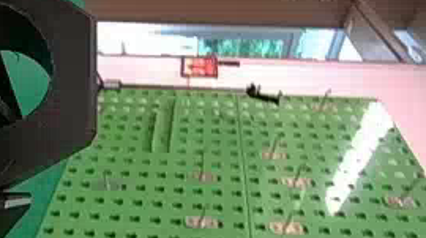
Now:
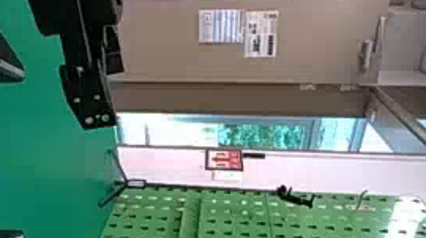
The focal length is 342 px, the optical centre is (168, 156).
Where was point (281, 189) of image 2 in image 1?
[251, 89]
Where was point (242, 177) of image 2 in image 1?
[216, 84]
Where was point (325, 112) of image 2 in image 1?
[305, 23]
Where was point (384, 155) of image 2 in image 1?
[353, 63]
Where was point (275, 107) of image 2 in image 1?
[254, 18]
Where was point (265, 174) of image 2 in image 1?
[239, 80]
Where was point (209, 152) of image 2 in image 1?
[184, 59]
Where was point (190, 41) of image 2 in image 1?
out of view
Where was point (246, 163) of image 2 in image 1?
[221, 70]
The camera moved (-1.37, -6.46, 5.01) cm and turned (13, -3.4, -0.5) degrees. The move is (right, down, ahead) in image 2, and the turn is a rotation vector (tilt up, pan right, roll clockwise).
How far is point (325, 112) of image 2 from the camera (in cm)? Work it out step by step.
In image 1: (305, 23)
Lens distortion: small
With the camera's turn undone = (305, 23) rotated by (-13, 3.4, 0.5) degrees = (321, 105)
Parallax in y = 105 − 112 = -7 px, too small to triangulate
Depth ≈ 255.1 cm
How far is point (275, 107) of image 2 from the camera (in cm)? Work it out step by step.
In image 1: (254, 18)
Lens distortion: small
With the camera's turn undone = (254, 18) rotated by (-13, 3.4, 0.5) degrees = (271, 101)
Parallax in y = 101 − 107 = -6 px, too small to triangulate
Depth ≈ 258.4 cm
